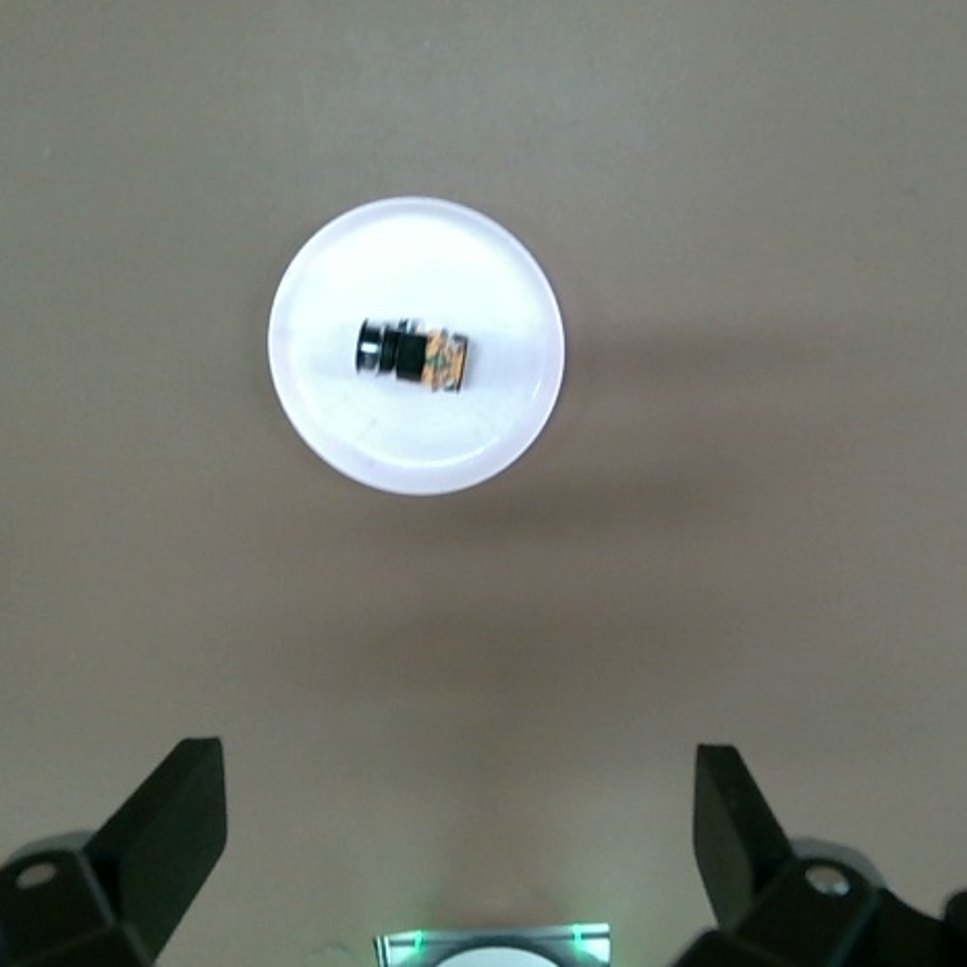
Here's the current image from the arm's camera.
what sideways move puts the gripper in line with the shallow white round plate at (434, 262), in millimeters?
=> 39 mm to the left.
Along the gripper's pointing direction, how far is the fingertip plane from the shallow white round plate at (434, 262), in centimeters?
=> 35.3 cm.
